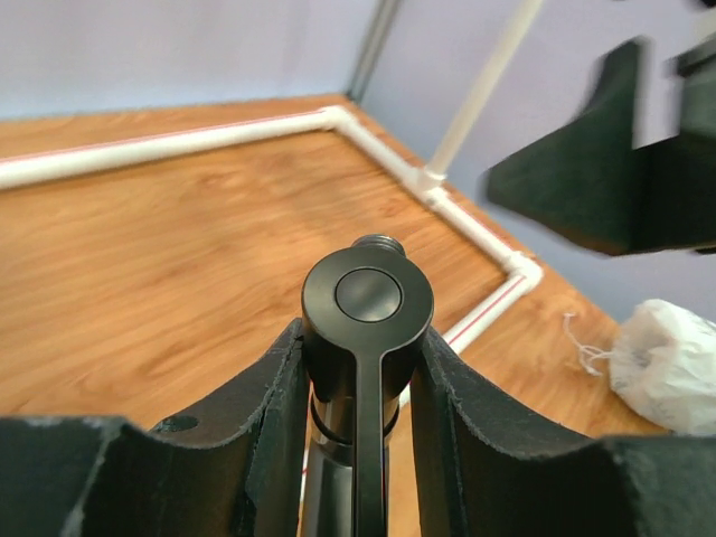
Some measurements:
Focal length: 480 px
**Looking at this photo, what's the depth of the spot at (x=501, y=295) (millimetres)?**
Approximately 578 mm

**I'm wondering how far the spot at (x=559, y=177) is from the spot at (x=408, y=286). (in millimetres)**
Approximately 118 mm

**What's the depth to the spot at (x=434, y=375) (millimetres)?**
Approximately 104 mm

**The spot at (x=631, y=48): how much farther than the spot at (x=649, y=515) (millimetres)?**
Approximately 188 mm

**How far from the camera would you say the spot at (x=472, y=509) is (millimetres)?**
Approximately 69 mm

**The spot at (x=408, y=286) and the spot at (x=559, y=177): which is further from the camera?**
The spot at (x=559, y=177)

